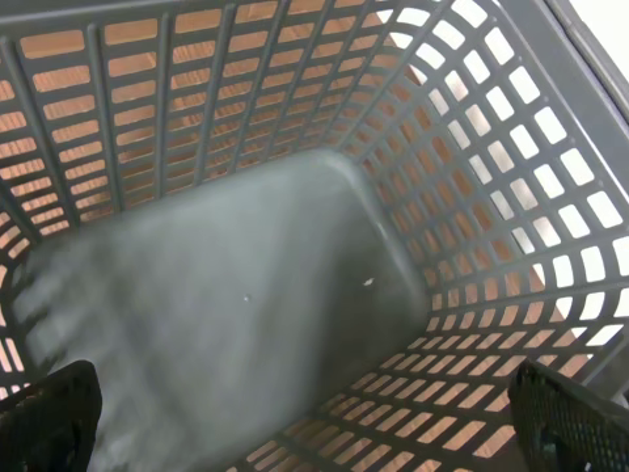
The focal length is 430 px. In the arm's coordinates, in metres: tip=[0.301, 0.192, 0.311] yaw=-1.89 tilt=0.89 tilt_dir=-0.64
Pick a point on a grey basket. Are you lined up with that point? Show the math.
Grey basket: at (469, 100)
Where the gripper would land if lowered vertically: (168, 396)
Error right in the image ≈ 0.189 m
Error up in the image ≈ 0.225 m
Image right, in the arm's axes = (cos(yaw), sin(yaw)) = (cos(-1.89), sin(-1.89)) = (-0.314, -0.949)
Image up, in the arm's axes = (-sin(yaw), cos(yaw)) = (0.949, -0.314)
Move = error right × image right + error up × image up = 0.189 × (-0.314, -0.949) + 0.225 × (0.949, -0.314) = (0.154, -0.250) m
New position = tip + move = (0.301, 0.192) + (0.154, -0.250) = (0.455, -0.058) m
Length of the move = √(0.154² + (-0.250)²) = 0.294 m
Lined up (within 0.02 m)? 0.294 ≥ 0.02, so no
